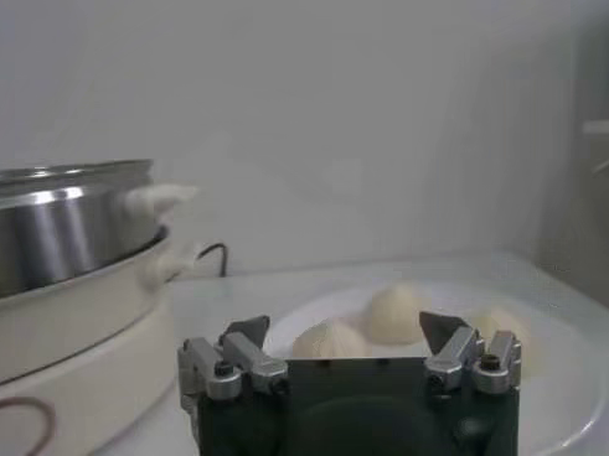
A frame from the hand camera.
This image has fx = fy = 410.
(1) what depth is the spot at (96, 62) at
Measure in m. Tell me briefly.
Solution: From the viewpoint of this photo, the spot at (96, 62) is 0.594 metres away.
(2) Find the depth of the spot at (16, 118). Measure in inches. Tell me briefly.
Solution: The estimated depth of the spot at (16, 118) from the camera is 24.2 inches.
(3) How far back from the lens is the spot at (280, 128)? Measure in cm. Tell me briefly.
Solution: From the lens, the spot at (280, 128) is about 62.4 centimetres away.
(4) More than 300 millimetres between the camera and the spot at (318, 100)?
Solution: Yep.
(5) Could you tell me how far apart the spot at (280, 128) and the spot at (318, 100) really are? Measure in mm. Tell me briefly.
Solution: Straight-line distance, the spot at (280, 128) to the spot at (318, 100): 69 millimetres.
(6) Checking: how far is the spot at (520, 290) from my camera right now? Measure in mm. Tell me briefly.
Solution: From the lens, the spot at (520, 290) is about 552 millimetres away.
